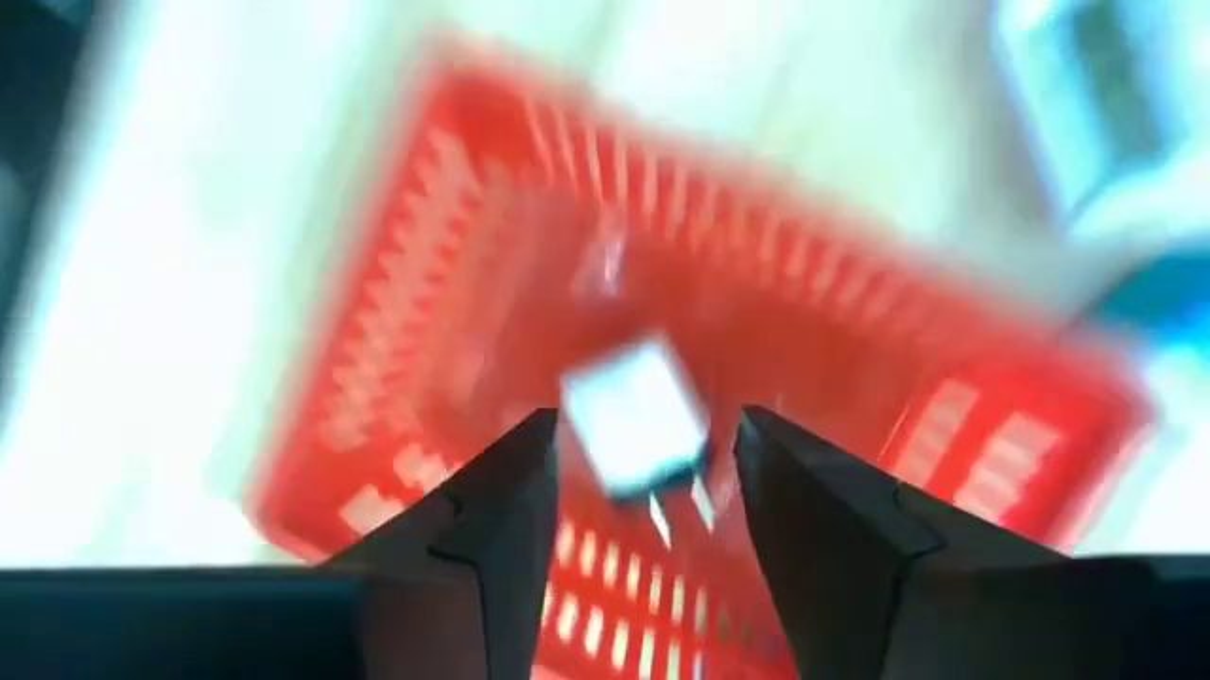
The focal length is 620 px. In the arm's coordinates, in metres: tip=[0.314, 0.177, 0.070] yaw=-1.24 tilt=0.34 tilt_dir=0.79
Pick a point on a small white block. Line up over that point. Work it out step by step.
Small white block: pixel (632, 420)
Where the gripper would land: (673, 394)
Error right in the picture ≈ -0.010 m
Error up in the picture ≈ -0.007 m
Picture right, in the arm's axes = (cos(yaw), sin(yaw)) = (cos(-1.24), sin(-1.24)) = (0.325, -0.946)
Picture up, in the arm's axes = (-sin(yaw), cos(yaw)) = (0.946, 0.325)
Move = error right × picture right + error up × picture up = -0.010 × (0.325, -0.946) + (-0.007) × (0.946, 0.325) = (-0.010, 0.007) m
New position = tip + move = (0.314, 0.177) + (-0.010, 0.007) = (0.304, 0.184) m
Distance to move = √((-0.010)² + 0.007²) = 0.012 m
Already lined up (within 0.02 m)? 0.012 < 0.02, so yes
